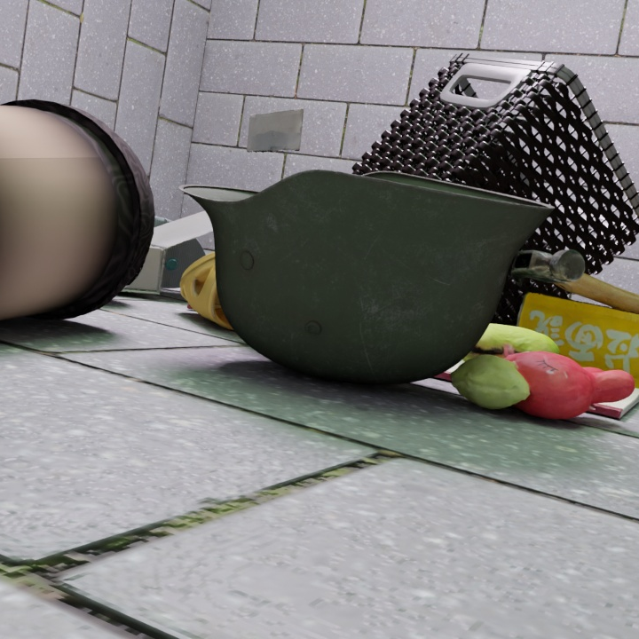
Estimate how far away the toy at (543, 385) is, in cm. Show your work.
Opposite edges: (456, 367), (628, 397)
Real span ≈ 12.7 cm
Span in the image = sqrt((628 - 456)^2 + (397 - 367)^2) = 175 px
Focal length ≈ 810 px
Distance from the camera = focal length * real span / span in the image = 810 * 12.7 / 175 = 58.8 cm
